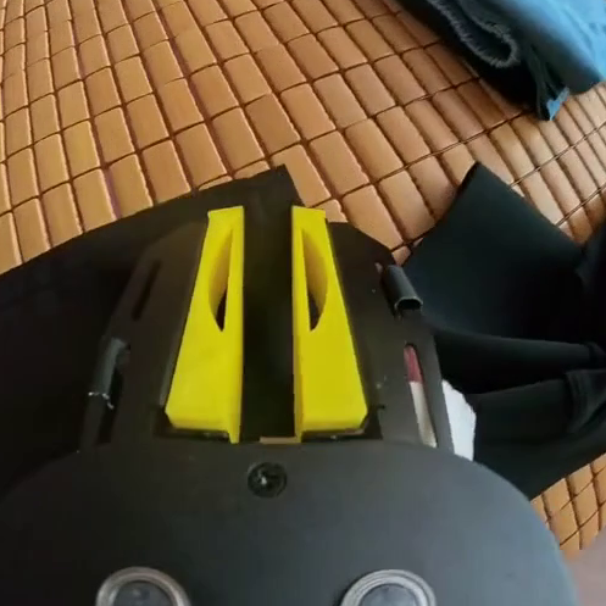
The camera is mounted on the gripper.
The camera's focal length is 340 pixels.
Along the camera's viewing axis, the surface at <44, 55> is 15.5 centimetres out.
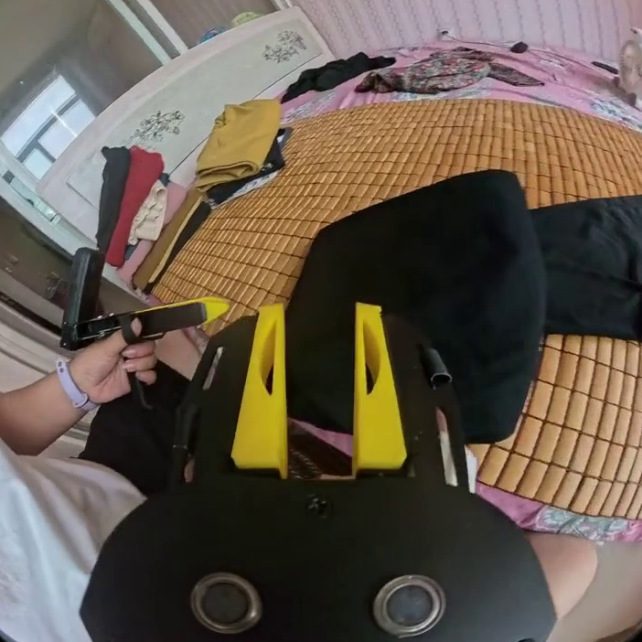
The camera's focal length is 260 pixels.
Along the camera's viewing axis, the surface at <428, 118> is 44.9 centimetres out.
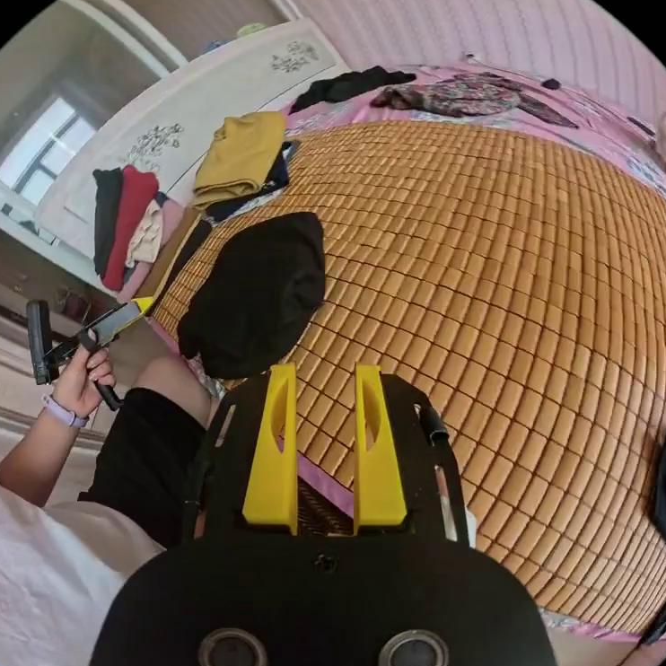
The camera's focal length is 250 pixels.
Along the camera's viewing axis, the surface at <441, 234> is 33.0 centimetres out.
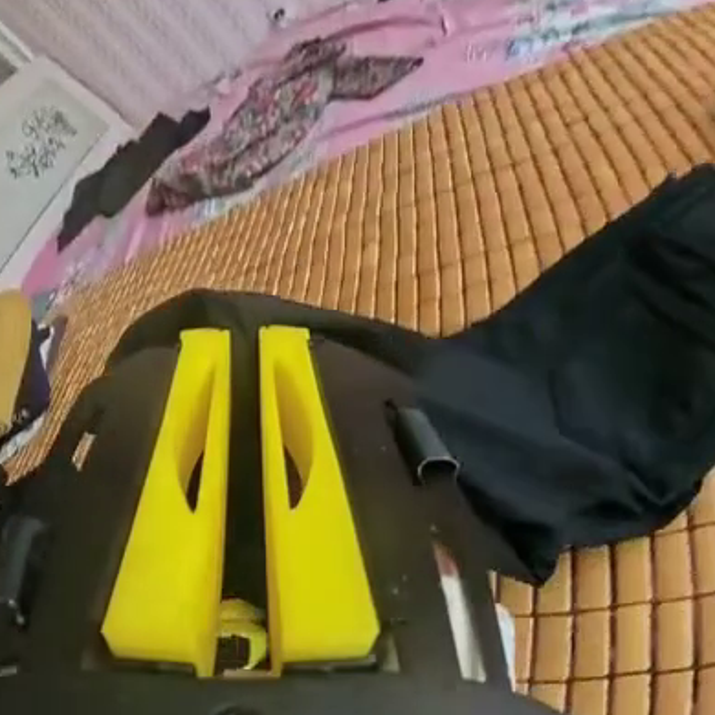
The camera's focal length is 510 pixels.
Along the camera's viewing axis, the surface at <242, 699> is 4.8 centimetres out.
